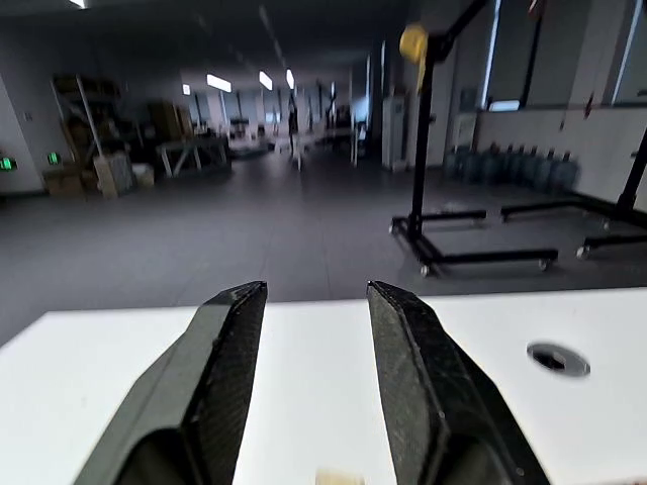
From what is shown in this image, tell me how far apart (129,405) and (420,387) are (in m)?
0.05

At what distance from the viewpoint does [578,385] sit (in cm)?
30.6

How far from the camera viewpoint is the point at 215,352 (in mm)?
62

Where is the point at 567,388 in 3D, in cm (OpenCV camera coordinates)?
(24.2, 12.4, 30.4)

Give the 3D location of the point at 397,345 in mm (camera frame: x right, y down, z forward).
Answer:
(17, 19, 73)

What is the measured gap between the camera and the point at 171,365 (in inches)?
2.38

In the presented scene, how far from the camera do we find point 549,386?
30.8 cm

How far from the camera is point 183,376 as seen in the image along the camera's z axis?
5.8cm

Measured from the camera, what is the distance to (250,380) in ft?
0.26

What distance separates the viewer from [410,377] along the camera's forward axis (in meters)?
0.06

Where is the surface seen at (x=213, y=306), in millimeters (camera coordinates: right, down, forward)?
(-27, 10, 75)

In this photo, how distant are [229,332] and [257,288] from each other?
0.067ft

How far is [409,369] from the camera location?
6.4cm

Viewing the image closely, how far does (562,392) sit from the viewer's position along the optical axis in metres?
0.30
